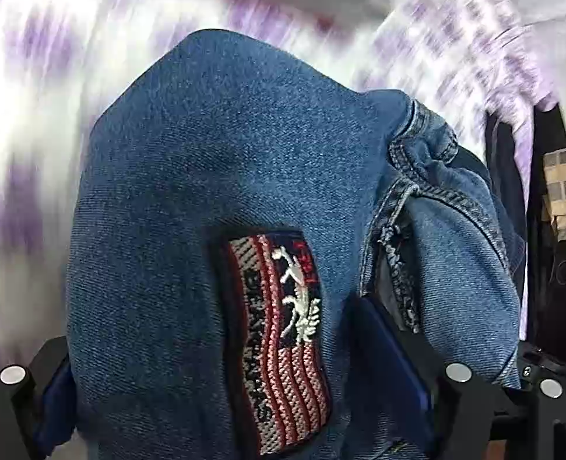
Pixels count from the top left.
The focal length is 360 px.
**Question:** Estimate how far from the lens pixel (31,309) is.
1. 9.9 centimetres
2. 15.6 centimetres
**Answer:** 2. 15.6 centimetres

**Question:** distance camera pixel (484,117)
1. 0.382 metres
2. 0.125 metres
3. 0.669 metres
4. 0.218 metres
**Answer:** 3. 0.669 metres

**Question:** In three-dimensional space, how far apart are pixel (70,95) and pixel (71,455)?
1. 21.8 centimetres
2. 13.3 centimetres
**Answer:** 1. 21.8 centimetres

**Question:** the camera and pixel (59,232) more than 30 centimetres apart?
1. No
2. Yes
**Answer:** 1. No

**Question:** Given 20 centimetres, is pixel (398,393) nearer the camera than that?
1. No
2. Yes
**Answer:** 2. Yes

